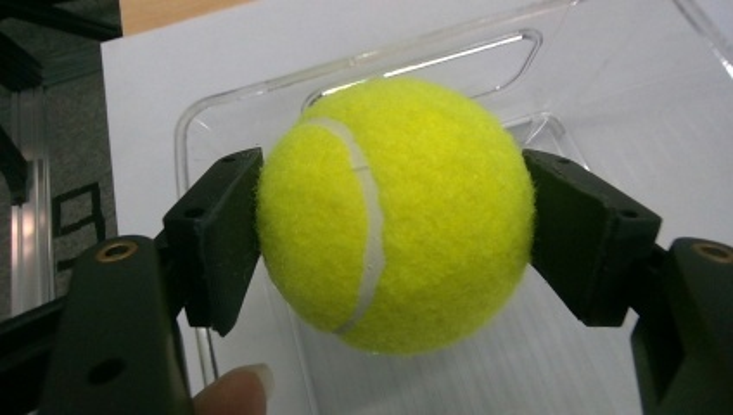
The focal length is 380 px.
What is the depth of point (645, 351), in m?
0.071
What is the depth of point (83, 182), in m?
0.961
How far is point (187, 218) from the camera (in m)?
0.074
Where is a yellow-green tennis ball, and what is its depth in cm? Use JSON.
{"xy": [395, 194], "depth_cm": 7.9}
